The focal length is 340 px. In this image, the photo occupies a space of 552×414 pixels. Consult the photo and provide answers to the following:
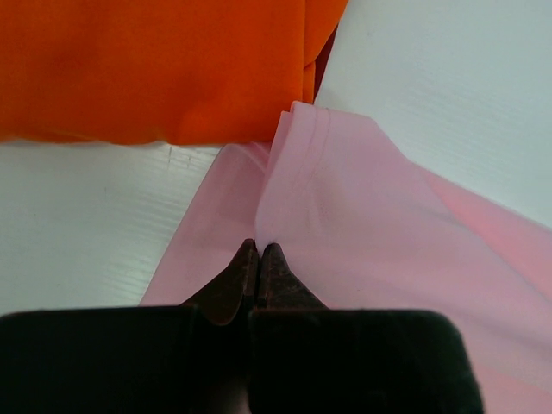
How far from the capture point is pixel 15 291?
19.0 cm

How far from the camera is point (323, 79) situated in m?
0.190

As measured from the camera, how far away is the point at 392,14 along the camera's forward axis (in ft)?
0.619

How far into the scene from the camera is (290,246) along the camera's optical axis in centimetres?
19.8

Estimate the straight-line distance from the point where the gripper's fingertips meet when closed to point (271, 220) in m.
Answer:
0.042

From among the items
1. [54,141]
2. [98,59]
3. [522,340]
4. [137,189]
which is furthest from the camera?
[522,340]

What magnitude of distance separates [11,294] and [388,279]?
0.220 m

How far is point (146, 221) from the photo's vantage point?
0.191m

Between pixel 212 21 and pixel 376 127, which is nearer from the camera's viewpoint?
pixel 212 21

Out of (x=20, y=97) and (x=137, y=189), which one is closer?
(x=20, y=97)

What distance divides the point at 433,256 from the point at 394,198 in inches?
1.72

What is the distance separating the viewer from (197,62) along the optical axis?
146mm

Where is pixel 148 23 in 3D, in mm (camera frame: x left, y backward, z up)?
(52, -135, 76)

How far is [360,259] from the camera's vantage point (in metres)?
0.203

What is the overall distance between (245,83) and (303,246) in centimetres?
9.5

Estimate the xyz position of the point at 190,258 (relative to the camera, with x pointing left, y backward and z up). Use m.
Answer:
(0.051, -0.194, -0.027)

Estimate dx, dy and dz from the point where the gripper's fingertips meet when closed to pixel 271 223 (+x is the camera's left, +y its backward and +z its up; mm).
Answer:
(-2, -41, 10)

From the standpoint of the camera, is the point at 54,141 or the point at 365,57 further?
the point at 365,57

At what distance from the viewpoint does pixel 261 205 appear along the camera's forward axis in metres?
0.186

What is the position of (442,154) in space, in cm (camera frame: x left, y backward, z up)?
(-9.8, -20.0, 3.4)

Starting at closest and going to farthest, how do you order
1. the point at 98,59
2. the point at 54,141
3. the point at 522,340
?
1. the point at 98,59
2. the point at 54,141
3. the point at 522,340

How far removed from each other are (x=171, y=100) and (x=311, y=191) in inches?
3.44

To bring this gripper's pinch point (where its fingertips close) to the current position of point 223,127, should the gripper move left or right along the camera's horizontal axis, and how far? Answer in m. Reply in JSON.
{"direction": "left", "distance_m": 0.021}

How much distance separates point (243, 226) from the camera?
193 mm

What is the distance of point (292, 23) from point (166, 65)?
57 millimetres

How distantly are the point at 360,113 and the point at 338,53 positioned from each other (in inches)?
1.40

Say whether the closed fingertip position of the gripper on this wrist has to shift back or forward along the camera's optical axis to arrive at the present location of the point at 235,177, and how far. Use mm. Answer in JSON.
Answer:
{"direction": "forward", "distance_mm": 41}
